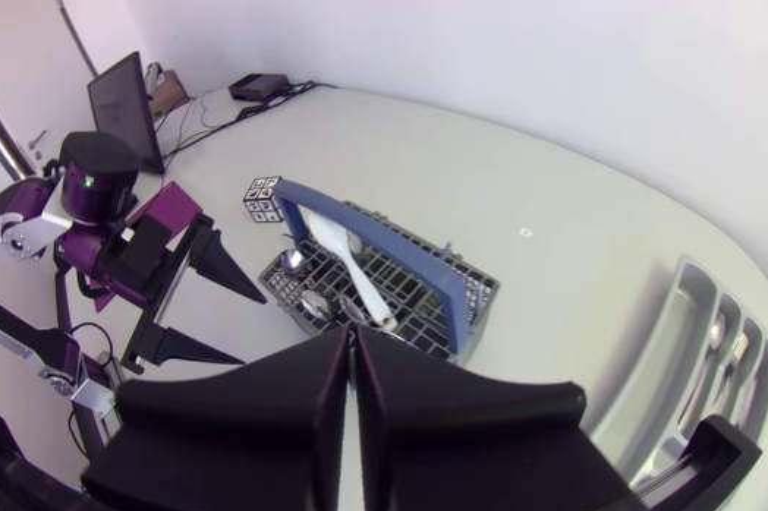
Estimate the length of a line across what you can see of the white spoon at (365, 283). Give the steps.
Physical size ≈ 12.3 cm
Edge pixels: (314, 212), (396, 325)
Size in the image = √((396 − 314)² + (325 − 212)²) = 140 px
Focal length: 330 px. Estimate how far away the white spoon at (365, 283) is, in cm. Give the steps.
Depth = focal length × physical size ÷ size in the image = 330 × 12.3 ÷ 140 = 29.0 cm
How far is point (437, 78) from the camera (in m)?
0.689
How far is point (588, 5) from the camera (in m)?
0.334
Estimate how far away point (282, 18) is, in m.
0.851
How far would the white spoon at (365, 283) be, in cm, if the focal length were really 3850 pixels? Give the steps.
Depth = focal length × physical size ÷ size in the image = 3850 × 12.3 ÷ 140 = 338.2 cm
